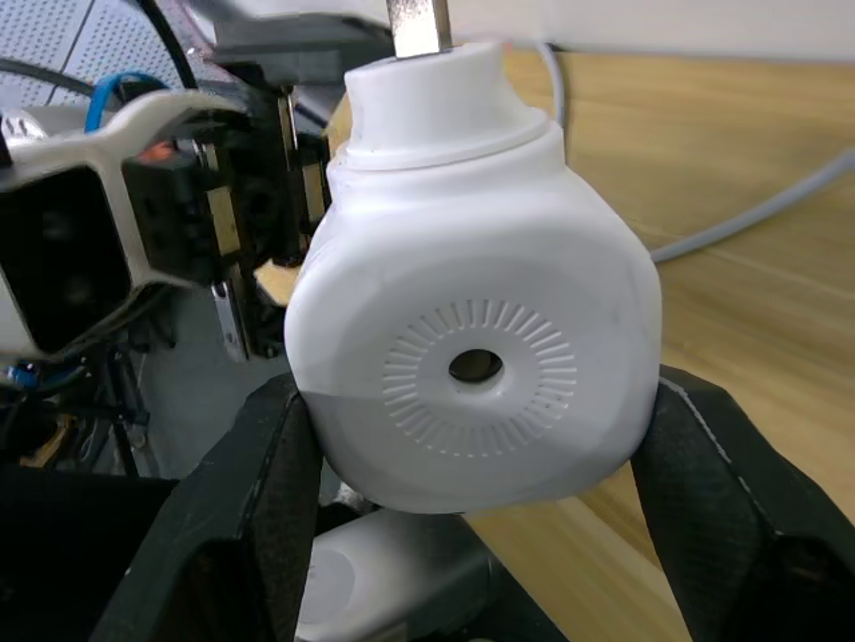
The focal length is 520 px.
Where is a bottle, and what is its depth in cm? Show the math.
Position in the image: (473, 320)
Edges: (436, 56), (499, 505)
Apparent size = √((499 - 436)² + (505 - 56)²) = 453 px
Real size ≈ 6.9 cm
Distance from the camera = focal length · real size / apparent size = 520 · 6.9 / 453 = 7.9 cm
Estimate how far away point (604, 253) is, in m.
0.070
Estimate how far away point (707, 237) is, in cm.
28.1
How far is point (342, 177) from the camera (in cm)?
7.5
